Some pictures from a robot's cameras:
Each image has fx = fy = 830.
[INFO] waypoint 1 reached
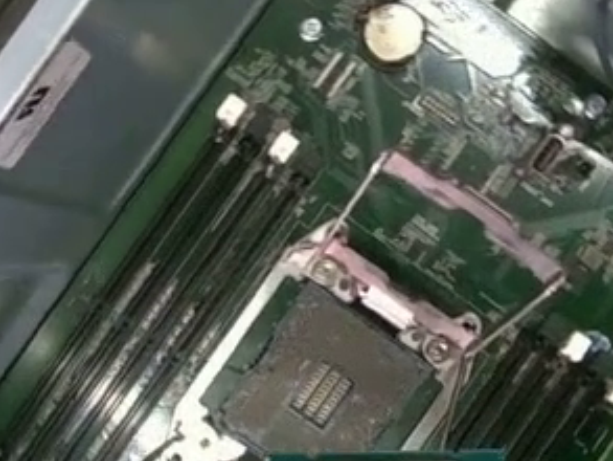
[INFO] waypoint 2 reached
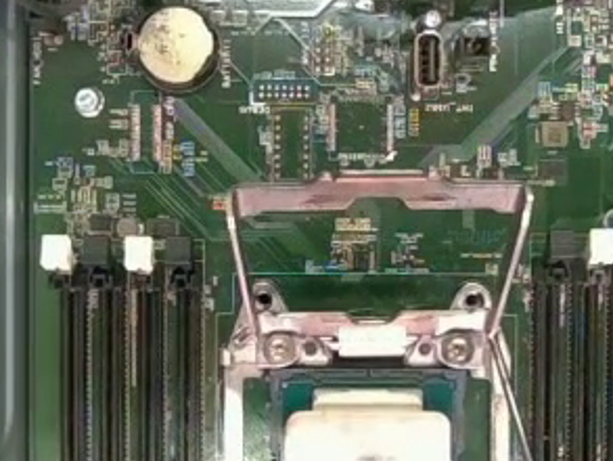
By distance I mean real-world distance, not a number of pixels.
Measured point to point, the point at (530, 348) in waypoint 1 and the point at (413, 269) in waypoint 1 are 5 cm apart.
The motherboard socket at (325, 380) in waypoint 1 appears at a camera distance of 28 cm.
